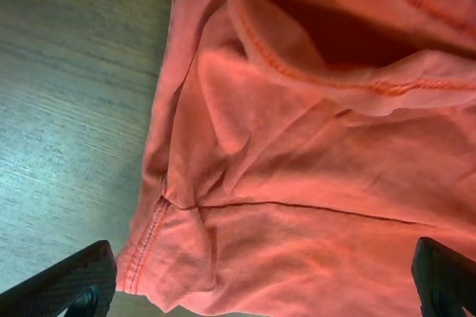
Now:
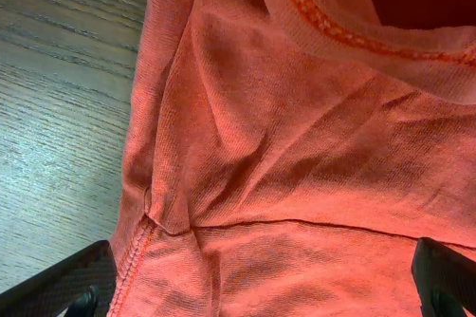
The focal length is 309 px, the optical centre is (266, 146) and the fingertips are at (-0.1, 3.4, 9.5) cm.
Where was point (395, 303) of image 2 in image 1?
[354, 270]
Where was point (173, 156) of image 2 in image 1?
[183, 152]
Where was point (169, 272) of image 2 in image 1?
[179, 238]
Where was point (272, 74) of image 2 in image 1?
[254, 94]
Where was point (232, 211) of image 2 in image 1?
[226, 194]
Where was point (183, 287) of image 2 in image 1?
[190, 249]
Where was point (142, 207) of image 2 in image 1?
[159, 191]
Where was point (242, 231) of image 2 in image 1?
[234, 210]
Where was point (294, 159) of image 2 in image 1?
[271, 155]
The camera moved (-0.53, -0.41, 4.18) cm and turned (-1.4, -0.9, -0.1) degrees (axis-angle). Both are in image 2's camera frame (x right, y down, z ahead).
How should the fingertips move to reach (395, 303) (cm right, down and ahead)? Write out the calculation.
In image 1: (354, 270)
Lens distortion: small
Corrected for the turn = (354, 270) rotated by (1.4, 0.9, 0.1) degrees = (358, 262)
Disparity in y = 262 - 303 = -41 px
Pixels from centre = 262 - 146 = 116 px
Depth = (focal length · move down - pixels from centre · move ahead) / disparity = (309 · (-0.41) - 116 · 4.18) / (-41) = (-126.69 - 484.88) / (-41) = -611.57 / (-41) = 14.9 cm
Right of the camera = (x - centre x) · depth / focal length = (395 - 266) · 14.9 / 309 = 6.2 cm
Down from the camera = (y - centre y) · depth / focal length = (303 - 146) · 14.9 / 309 = 7.6 cm
From the fingertips = (right, down, depth) - fingertips = (6.2, 7.6, 14.9) - (-0.1, 3.4, 9.5) = (6.3, 4.2, 5.4) cm
Would the fingertips close on that exact spot? no
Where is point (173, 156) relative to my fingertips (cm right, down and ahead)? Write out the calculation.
In image 1: (183, 152)
Lens distortion: small
Corrected for the turn = (183, 152) rotated by (1.4, 0.9, 0.1) degrees = (188, 144)
Disparity in x = 188 - 173 = 15 px
Pixels from centre = 188 - 266 = -78 px
Depth = (focal length · move right - pixels from centre · move ahead) / disparity = (309 · (-0.53) - (-78) · 4.18) / 15 = (-163.77 - (-326.04)) / 15 = 162.27 / 15 = 10.8 cm
Right of the camera = (x - centre x) · depth / focal length = (173 - 266) · 10.8 / 309 = -3.3 cm
Down from the camera = (y - centre y) · depth / focal length = (156 - 146) · 10.8 / 309 = 0.3 cm
From the fingertips = (right, down, depth) - fingertips = (-3.3, 0.3, 10.8) - (-0.1, 3.4, 9.5) = (-3.2, -3.1, 1.3) cm
Would the fingertips close on that exact spot? no
